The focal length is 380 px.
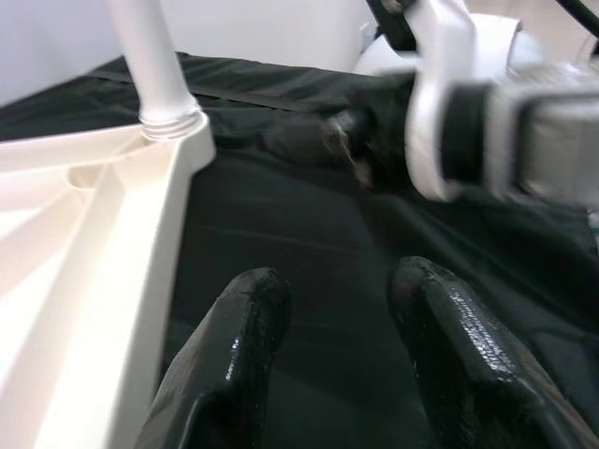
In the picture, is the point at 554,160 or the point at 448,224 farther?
the point at 448,224

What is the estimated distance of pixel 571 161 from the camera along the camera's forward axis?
0.143 meters

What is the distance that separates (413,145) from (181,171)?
185 mm

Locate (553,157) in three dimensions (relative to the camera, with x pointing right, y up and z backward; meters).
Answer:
(0.097, 0.027, -0.146)

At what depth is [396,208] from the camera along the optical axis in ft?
0.849

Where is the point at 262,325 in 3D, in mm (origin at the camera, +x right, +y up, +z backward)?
(-8, -20, -76)

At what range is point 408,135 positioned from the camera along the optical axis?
16.8cm

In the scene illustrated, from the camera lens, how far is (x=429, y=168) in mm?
169

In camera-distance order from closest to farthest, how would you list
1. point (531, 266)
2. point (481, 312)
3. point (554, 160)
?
point (481, 312) → point (554, 160) → point (531, 266)

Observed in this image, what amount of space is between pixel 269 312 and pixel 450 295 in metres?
0.037

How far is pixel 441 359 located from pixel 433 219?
202mm

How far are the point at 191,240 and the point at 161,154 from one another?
89 mm

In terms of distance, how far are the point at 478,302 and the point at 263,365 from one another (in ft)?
0.139

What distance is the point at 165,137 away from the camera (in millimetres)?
307

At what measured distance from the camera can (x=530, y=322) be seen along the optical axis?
20.4cm

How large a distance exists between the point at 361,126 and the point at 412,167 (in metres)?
0.030

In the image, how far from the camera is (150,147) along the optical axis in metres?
0.295

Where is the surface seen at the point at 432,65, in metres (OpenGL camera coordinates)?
(0.054, 0.067, -0.158)

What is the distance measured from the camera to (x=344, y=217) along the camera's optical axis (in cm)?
25.9

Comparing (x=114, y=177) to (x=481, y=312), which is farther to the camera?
(x=114, y=177)

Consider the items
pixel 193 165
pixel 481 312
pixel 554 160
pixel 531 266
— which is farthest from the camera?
pixel 193 165

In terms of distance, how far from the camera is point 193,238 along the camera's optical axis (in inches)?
9.97

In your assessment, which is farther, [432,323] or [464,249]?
[464,249]
